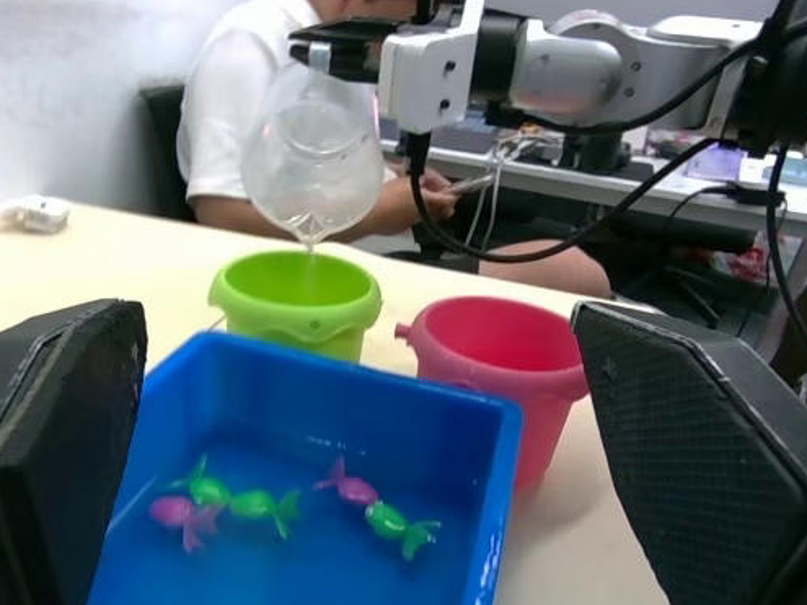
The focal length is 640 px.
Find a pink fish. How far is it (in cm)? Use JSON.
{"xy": [356, 493], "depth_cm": 34.1}
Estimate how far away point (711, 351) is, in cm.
7.2
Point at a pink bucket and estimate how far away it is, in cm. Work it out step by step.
Position in the image: (489, 346)
Edges: (449, 300), (564, 428)
Size in the image = sqrt((564 - 449)**2 + (428 - 300)**2) = 172 px
Actual size ~ 9.6 cm
Distance from the camera = focal length * actual size / size in the image = 640 * 9.6 / 172 = 35.7 cm
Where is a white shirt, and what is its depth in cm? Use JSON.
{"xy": [243, 54], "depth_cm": 86.6}
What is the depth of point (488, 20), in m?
0.329
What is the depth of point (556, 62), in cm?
33.1
